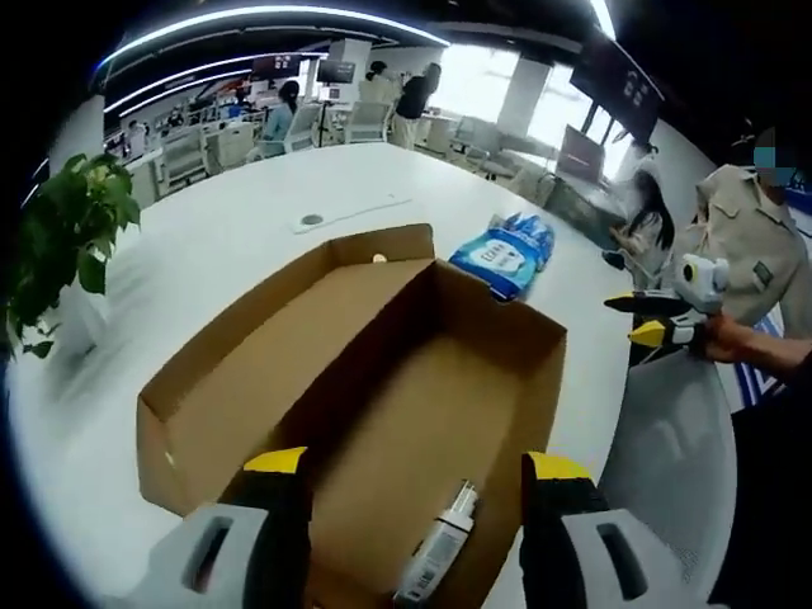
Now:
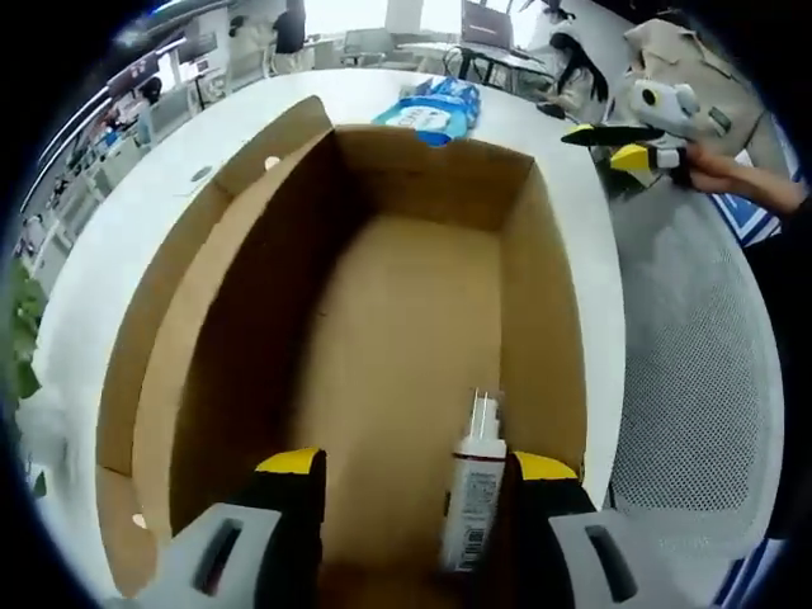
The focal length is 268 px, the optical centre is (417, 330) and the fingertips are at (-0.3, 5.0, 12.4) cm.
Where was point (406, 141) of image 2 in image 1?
[481, 290]
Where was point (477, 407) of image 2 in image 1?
[463, 493]
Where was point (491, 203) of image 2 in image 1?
[525, 354]
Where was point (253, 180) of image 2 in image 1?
[359, 262]
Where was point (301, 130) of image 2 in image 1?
[411, 247]
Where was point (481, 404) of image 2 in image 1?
[466, 492]
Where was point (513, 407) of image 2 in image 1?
[487, 502]
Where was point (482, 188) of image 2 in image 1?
[522, 342]
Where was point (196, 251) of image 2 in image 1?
[298, 293]
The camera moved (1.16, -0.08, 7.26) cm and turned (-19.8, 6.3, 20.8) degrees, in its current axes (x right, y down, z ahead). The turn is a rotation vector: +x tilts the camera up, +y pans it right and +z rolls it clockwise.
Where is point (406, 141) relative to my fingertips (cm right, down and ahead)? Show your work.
Match in image 1: (481, 290)
Lens distortion: too large to triangulate
Estimated depth ≈ 15.7 cm
Right of the camera ≈ -0.8 cm
Down from the camera ≈ -13.6 cm
From the fingertips = (right, down, depth) - fingertips = (-0.8, -13.6, 15.7) - (-0.3, 5.0, 12.4) = (-0.5, -18.6, 3.3) cm
Would closing now pinch that exact spot? no
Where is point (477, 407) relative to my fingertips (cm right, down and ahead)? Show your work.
Match in image 1: (463, 493)
Lens distortion: too large to triangulate
Estimated depth ≈ 14.9 cm
Right of the camera ≈ 3.5 cm
Down from the camera ≈ 4.5 cm
From the fingertips = (right, down, depth) - fingertips = (3.5, 4.5, 14.9) - (-0.3, 5.0, 12.4) = (3.8, -0.5, 2.5) cm
Would closing now pinch that exact spot? no
